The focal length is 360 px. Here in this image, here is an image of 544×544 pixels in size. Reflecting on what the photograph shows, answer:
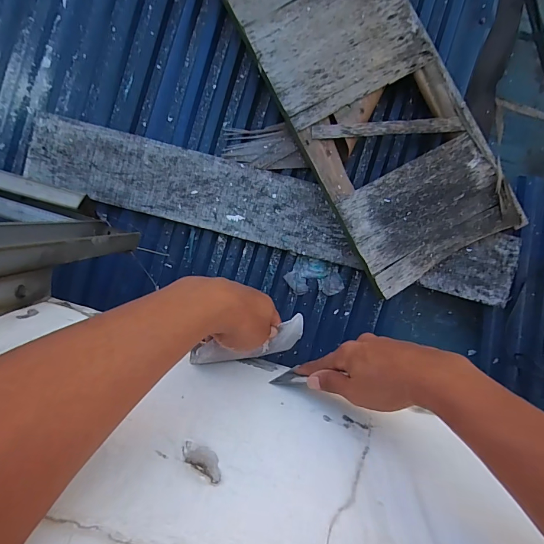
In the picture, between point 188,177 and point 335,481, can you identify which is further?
point 188,177

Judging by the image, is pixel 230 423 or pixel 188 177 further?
pixel 188 177

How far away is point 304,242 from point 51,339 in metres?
0.80

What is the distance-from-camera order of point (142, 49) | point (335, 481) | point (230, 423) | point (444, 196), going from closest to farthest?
point (335, 481)
point (230, 423)
point (444, 196)
point (142, 49)

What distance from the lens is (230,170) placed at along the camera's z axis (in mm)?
962

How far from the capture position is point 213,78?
991 millimetres

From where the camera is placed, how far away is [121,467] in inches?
9.32

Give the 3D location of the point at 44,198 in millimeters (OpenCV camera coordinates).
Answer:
(-380, -123, 592)

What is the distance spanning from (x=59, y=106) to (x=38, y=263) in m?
0.79

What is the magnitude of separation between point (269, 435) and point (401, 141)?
3.050 feet

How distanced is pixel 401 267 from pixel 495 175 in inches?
12.77

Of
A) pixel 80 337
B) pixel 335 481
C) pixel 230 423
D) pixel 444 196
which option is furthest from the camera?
pixel 444 196

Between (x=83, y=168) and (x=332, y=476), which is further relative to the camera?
(x=83, y=168)

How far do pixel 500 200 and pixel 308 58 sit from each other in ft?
1.99

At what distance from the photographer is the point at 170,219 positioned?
96.9 centimetres

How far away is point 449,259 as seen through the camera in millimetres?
952

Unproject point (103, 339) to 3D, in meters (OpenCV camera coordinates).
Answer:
(-0.101, 0.040, 0.213)

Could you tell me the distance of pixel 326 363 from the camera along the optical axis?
0.39 m

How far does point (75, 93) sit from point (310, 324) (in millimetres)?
923

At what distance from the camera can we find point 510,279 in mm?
957

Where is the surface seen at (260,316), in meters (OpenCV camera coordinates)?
(-0.011, 0.041, 0.329)

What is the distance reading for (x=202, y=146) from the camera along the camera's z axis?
986mm

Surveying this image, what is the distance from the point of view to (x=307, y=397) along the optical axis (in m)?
0.40
